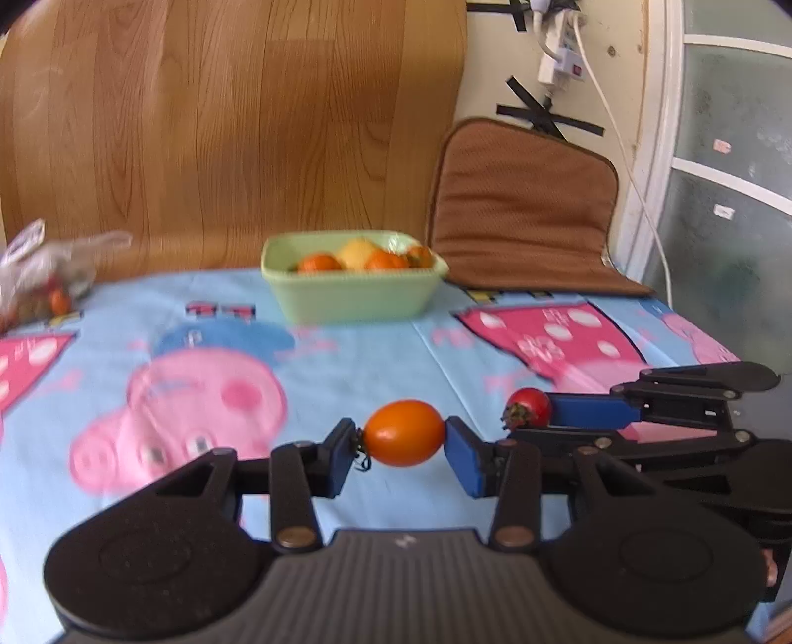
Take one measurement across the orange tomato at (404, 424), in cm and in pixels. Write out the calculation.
Real size ≈ 2.8 cm
Edge pixels: (404, 400), (404, 467)
Size in pixels = 467 − 400 = 67 px
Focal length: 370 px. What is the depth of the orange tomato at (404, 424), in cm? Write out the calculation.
Distance from the camera = focal length × real size ÷ size in pixels = 370 × 2.8 ÷ 67 = 15.5 cm
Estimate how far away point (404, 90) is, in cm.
41.1
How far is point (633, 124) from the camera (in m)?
0.536
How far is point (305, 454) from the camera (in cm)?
10.6
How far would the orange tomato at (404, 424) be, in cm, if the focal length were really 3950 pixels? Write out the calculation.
Distance from the camera = focal length × real size ÷ size in pixels = 3950 × 2.8 ÷ 67 = 165.1 cm
